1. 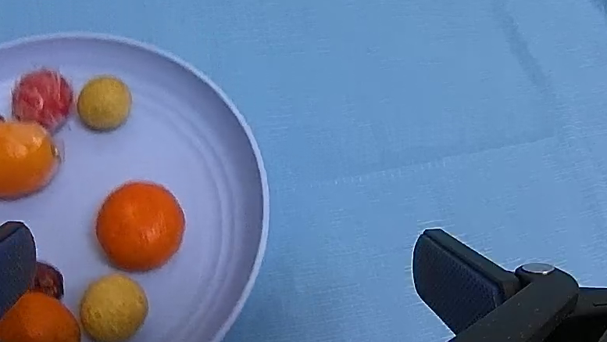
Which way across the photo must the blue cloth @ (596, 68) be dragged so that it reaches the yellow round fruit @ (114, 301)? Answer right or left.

left

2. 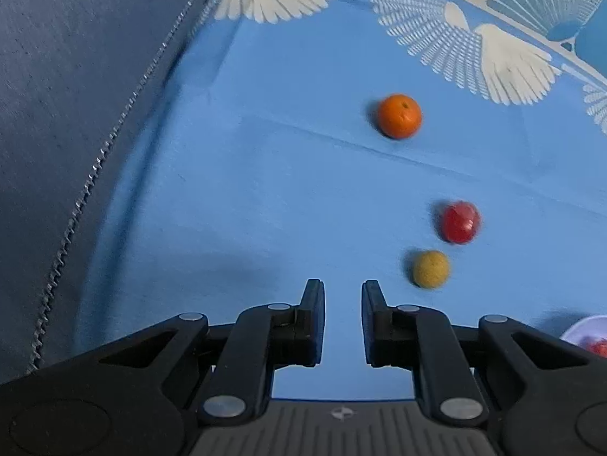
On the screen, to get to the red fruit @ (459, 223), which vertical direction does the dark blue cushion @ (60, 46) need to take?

down

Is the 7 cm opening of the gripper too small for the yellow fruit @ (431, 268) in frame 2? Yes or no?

no

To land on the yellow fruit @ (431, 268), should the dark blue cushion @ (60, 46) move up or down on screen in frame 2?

down

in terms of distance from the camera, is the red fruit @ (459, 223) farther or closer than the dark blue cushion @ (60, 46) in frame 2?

farther

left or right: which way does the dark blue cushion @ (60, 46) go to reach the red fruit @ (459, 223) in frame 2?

right

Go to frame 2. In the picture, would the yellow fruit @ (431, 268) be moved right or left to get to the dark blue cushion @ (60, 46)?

left

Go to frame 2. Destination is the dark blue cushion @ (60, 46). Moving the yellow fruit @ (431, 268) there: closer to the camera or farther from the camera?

closer

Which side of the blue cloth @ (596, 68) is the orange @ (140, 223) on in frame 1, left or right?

left

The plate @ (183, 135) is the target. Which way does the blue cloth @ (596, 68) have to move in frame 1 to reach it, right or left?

left

